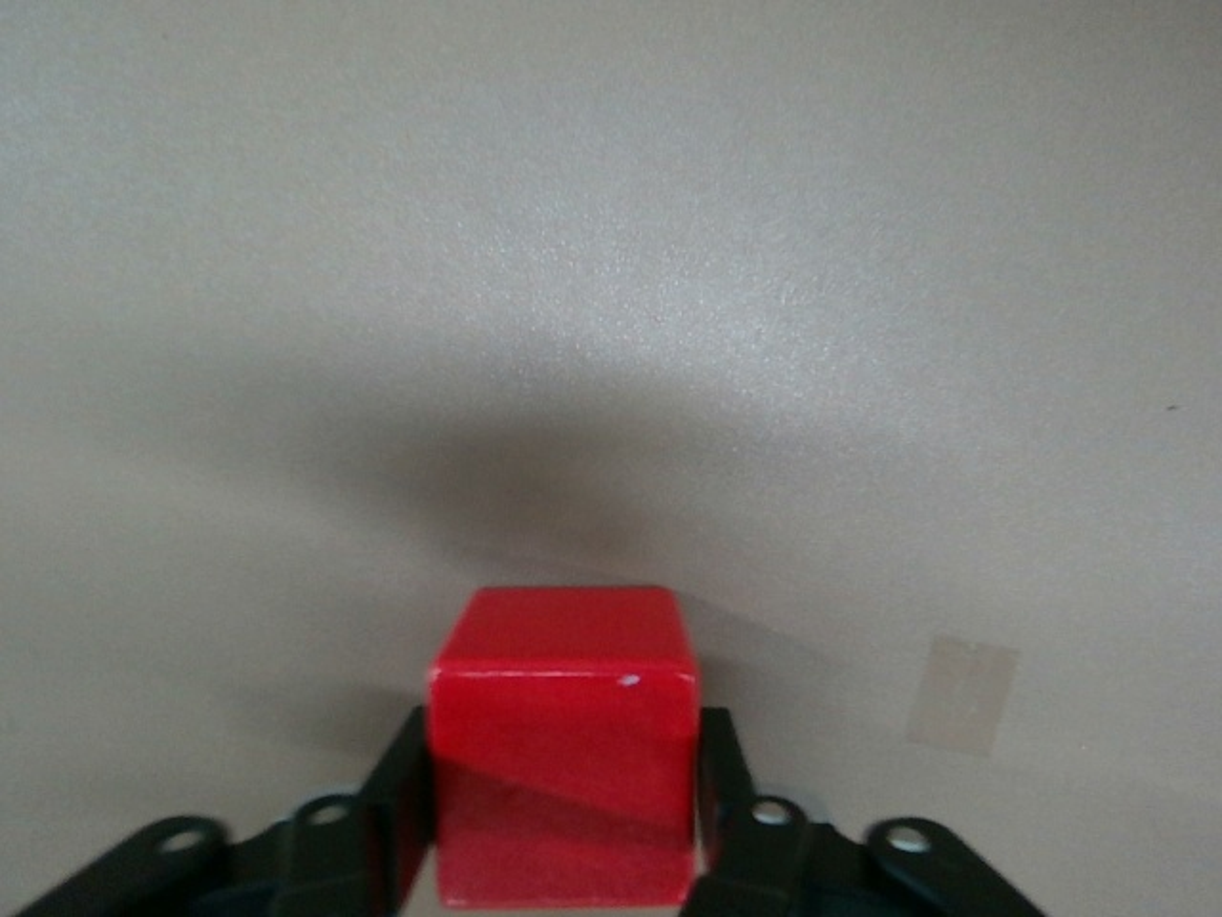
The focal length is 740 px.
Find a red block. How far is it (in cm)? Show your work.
Location: (562, 688)
Endpoints: (430, 747), (694, 747)
Span in the image = 694 − 430 = 264 px
Physical span ≈ 4.9 cm
Distance = focal length × physical span ÷ span in the image = 740 × 4.9 ÷ 264 = 13.7 cm
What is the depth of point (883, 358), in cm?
17.6
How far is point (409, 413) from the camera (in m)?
0.175
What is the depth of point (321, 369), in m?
0.173
